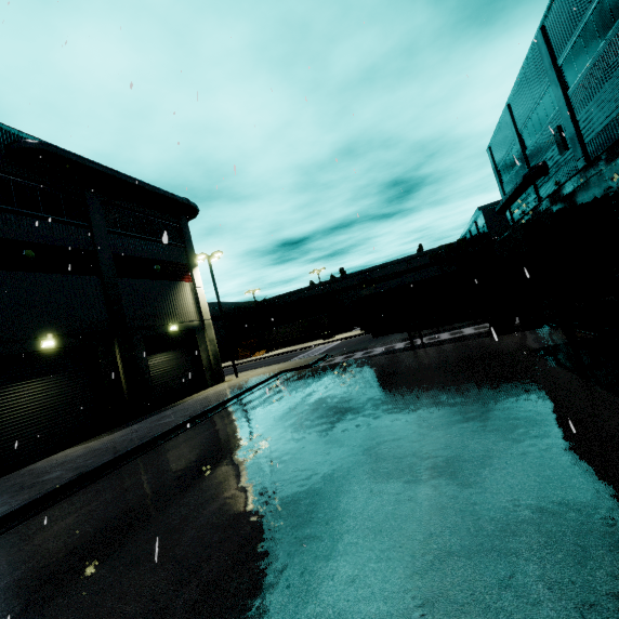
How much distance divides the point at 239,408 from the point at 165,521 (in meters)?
9.07

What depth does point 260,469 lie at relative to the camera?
7.57 meters

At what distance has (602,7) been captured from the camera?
47.2 ft

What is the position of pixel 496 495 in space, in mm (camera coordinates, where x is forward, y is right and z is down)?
(4635, 2402, 2395)

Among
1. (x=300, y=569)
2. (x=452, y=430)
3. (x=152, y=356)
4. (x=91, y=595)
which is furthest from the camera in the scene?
(x=152, y=356)

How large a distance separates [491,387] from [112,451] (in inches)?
477

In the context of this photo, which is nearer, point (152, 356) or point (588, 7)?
point (588, 7)

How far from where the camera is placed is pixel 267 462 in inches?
309

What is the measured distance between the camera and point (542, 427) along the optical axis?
6.20 meters

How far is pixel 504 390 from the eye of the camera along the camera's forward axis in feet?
28.6

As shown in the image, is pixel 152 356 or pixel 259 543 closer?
pixel 259 543

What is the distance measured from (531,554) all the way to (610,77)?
19913 millimetres

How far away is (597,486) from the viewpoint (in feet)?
14.2

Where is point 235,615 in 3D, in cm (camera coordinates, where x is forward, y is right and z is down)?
(368, -78, 319)

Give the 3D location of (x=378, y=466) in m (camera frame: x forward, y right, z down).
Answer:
(6.27, 1.20, 2.79)

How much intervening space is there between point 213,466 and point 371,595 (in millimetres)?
5848

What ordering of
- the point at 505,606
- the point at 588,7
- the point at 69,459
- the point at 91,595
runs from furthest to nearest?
the point at 588,7
the point at 69,459
the point at 91,595
the point at 505,606

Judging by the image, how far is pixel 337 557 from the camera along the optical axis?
418 cm

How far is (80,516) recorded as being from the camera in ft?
24.4

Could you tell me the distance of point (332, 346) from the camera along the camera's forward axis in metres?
36.9

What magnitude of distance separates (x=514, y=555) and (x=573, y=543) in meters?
0.57

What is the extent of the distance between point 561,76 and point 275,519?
969 inches

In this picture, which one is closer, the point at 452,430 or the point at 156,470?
the point at 452,430
